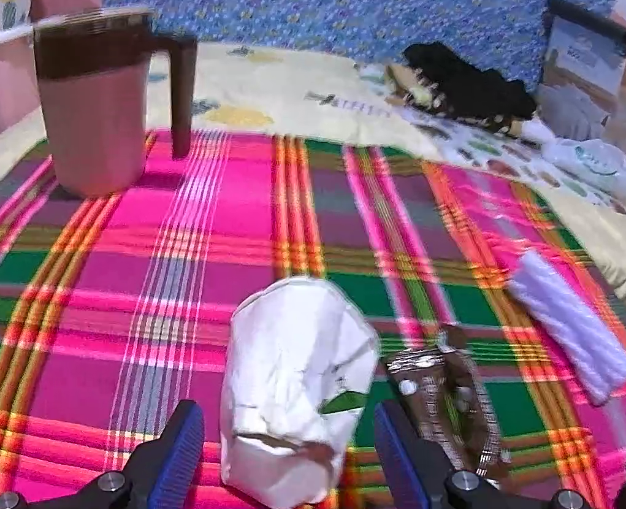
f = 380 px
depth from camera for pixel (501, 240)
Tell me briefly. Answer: It's 29.5 cm away.
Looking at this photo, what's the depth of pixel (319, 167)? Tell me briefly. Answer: Looks like 32.7 cm.
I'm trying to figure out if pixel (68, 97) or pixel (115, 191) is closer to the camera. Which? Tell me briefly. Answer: That's pixel (68, 97).
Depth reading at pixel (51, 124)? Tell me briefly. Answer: It's roughly 20.4 cm from the lens.
